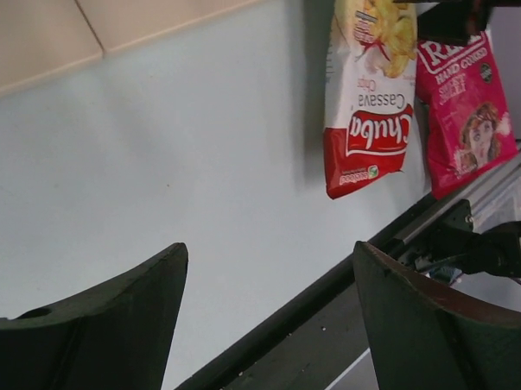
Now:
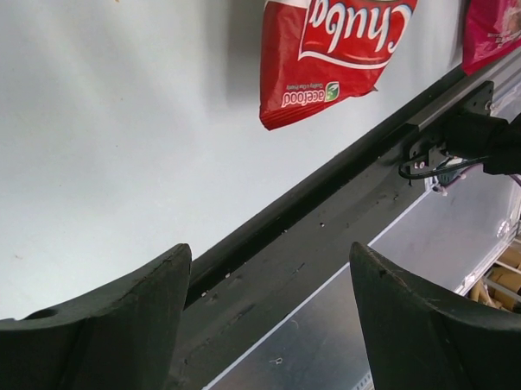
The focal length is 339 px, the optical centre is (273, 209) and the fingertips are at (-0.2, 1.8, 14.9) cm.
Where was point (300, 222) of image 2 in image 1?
[302, 326]
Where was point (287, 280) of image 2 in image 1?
[294, 380]
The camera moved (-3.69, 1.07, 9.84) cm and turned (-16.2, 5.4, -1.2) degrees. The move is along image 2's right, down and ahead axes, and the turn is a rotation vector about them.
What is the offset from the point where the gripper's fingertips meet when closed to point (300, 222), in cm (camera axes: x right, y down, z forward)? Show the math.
Match in image 1: (302, 326)
Lens distortion: small
Corrected for the turn = (302, 326) rotated by (16.2, -5.4, 1.2) degrees = (268, 226)
Disparity in x = 268 - 300 = -32 px
Pixels from centre = 268 - 273 = -5 px
Depth = (focal length · move right - pixels from centre · move ahead) / disparity = (339 · (-3.69) - (-5) · 9.84) / (-32) = (-1250.91 - (-49.2)) / (-32) = -1201.71 / (-32) = 37.6 cm
Right of the camera = (x - centre x) · depth / focal length = (300 - 273) · 37.6 / 339 = 3.0 cm
Down from the camera = (y - centre y) · depth / focal length = (222 - 209) · 37.6 / 339 = 1.4 cm
From the fingertips = (right, down, depth) - fingertips = (3.0, 1.4, 37.6) - (-0.2, 1.8, 14.9) = (3.2, -0.4, 22.7) cm
If I closed now, would that point be between the fingertips? no
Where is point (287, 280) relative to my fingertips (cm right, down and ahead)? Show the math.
Match in image 1: (294, 380)
Lens distortion: small
Corrected for the turn = (294, 380) rotated by (16.2, -5.4, 1.2) degrees = (259, 272)
Disparity in x = 259 - 287 = -28 px
Pixels from centre = 259 - 273 = -14 px
Depth = (focal length · move right - pixels from centre · move ahead) / disparity = (339 · (-3.69) - (-14) · 9.84) / (-28) = (-1250.91 - (-137.76)) / (-28) = -1113.15 / (-28) = 39.8 cm
Right of the camera = (x - centre x) · depth / focal length = (287 - 273) · 39.8 / 339 = 1.6 cm
Down from the camera = (y - centre y) · depth / focal length = (280 - 209) · 39.8 / 339 = 8.3 cm
From the fingertips = (right, down, depth) - fingertips = (1.6, 8.3, 39.8) - (-0.2, 1.8, 14.9) = (1.8, 6.5, 24.9) cm
If I closed now, would that point be between the fingertips? no
